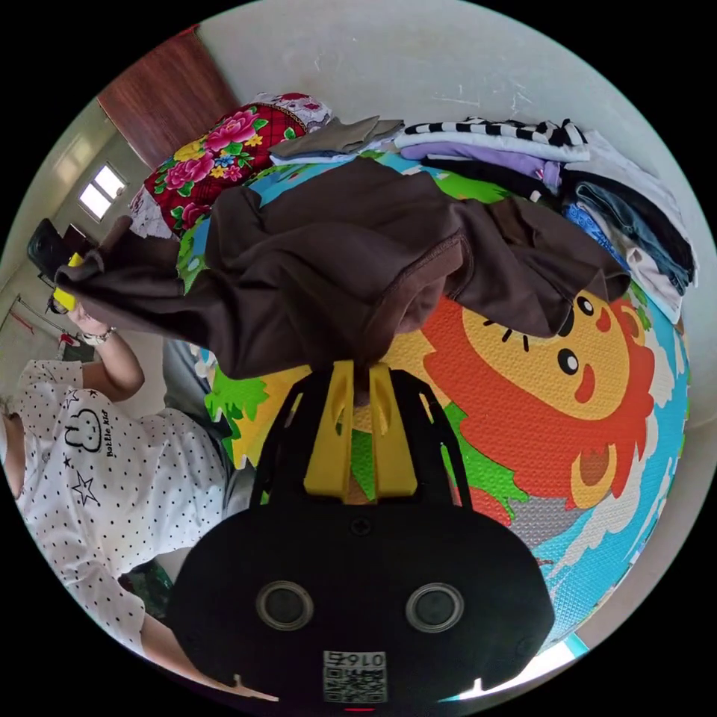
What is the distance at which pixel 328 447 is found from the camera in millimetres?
71

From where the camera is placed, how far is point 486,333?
18.8 cm

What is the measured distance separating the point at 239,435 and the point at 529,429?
302 mm

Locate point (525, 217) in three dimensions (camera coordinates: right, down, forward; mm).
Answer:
(232, -205, 195)

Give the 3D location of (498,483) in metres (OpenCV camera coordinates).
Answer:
(0.119, 0.103, 0.140)

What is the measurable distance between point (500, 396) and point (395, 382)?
13.0 cm

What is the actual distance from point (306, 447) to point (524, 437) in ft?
0.612

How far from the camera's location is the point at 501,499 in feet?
0.439

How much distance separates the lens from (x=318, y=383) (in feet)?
0.323

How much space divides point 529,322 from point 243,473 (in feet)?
1.902

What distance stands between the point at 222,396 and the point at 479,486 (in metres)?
0.303

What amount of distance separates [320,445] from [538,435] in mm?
194

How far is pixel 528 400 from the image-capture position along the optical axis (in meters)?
0.156

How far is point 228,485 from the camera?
38.0cm

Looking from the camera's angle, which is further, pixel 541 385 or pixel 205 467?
pixel 205 467

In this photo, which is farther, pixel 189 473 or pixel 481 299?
pixel 189 473

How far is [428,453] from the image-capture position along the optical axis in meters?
0.068

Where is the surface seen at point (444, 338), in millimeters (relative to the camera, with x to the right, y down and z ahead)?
(83, -25, 197)

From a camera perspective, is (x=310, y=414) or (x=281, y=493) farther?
(x=310, y=414)

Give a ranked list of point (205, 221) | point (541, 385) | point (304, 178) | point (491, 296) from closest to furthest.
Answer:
point (541, 385), point (491, 296), point (304, 178), point (205, 221)

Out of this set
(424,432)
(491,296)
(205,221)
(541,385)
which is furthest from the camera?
(205,221)

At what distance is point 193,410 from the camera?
456 mm

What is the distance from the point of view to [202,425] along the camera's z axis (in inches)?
17.86
